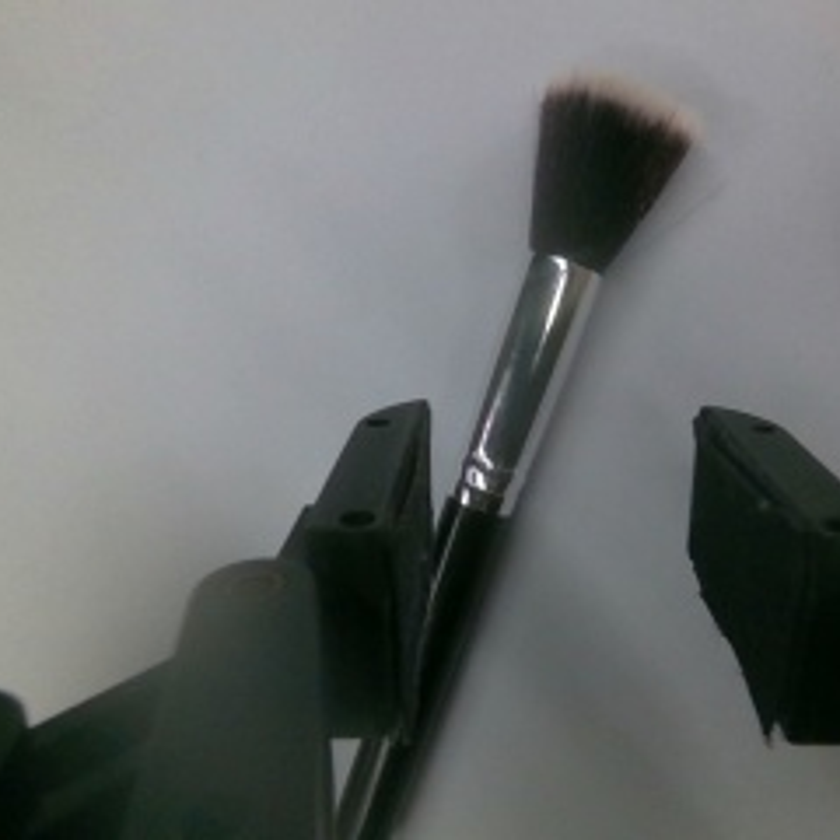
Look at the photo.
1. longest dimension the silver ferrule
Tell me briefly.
4.6 centimetres end to end.
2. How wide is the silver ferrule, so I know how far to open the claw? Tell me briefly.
Around 1.1 centimetres across.
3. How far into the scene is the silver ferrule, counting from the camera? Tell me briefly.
12.9 centimetres or so.
